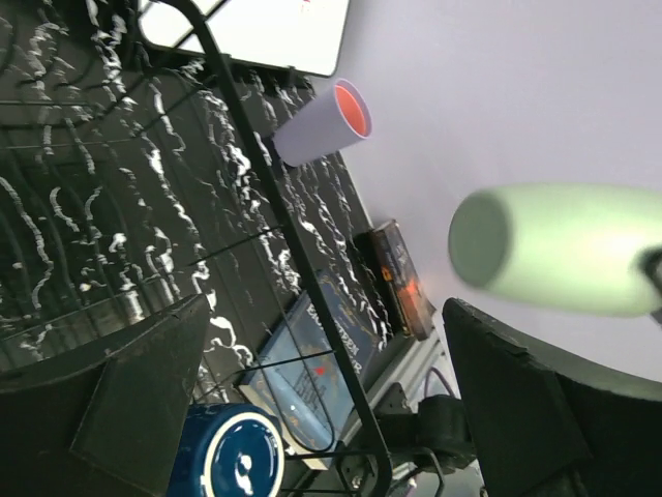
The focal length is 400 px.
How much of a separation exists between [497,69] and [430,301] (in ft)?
1.46

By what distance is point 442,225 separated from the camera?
777mm

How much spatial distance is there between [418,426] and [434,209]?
16.21 inches

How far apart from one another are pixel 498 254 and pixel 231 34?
0.48m

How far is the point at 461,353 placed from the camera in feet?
0.42

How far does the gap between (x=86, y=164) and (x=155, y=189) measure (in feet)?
0.22

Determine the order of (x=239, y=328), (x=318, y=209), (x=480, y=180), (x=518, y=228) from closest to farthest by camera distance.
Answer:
(x=518, y=228) → (x=239, y=328) → (x=318, y=209) → (x=480, y=180)

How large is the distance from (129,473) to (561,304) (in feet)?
0.66

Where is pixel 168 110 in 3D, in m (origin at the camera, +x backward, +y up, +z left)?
(-0.452, 0.160, 0.185)

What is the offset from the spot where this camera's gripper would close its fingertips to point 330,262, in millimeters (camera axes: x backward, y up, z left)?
(-470, 4, 1)

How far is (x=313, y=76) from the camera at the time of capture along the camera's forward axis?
0.71 m

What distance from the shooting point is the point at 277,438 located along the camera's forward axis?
0.31 metres

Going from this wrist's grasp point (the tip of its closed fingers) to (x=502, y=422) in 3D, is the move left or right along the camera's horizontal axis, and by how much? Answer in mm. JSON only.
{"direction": "right", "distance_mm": 44}

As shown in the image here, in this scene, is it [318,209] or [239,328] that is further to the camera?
[318,209]

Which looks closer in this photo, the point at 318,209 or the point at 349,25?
the point at 318,209

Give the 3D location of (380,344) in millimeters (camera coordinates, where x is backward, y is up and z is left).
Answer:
(-663, -151, -78)

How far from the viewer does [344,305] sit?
1.922ft

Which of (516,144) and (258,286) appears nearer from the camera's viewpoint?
(258,286)

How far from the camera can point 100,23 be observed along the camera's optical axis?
41.8cm

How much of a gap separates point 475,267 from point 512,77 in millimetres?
576

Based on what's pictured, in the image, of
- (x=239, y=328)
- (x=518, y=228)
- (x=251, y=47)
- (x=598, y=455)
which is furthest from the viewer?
(x=251, y=47)

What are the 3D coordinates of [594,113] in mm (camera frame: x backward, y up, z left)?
(-605, 211, -397)

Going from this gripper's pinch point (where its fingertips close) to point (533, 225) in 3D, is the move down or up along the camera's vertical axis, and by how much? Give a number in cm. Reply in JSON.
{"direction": "up", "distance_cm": 3.2}

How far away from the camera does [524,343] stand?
0.10m

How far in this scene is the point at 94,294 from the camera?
33.9cm

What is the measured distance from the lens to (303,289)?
55.0 cm

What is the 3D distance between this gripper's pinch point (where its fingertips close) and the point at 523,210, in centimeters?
10.6
